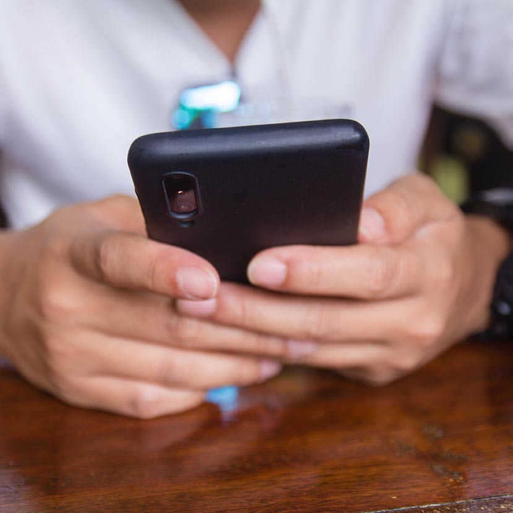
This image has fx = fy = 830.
Query: is the camera less than 30 inches away from the phone camera lens seen at x=181, y=195
True or false?
Result: true
Query: From the camera's point of view, which is nearer: pixel x=282, y=413 or the black smartphone seen at x=250, y=188?
Result: the black smartphone seen at x=250, y=188
Query: How far away from the viewer does pixel x=458, y=318 sit?
Result: 14.4 inches
Query: Checking: how far is pixel x=247, y=208 from my camera right now?
Result: 11.0 inches
Query: Give me the depth of pixel x=409, y=302.
Result: 13.2 inches
Query: Find the distance between pixel x=458, y=318 and the phone camera lens seen at x=181, y=195.
Result: 6.0 inches
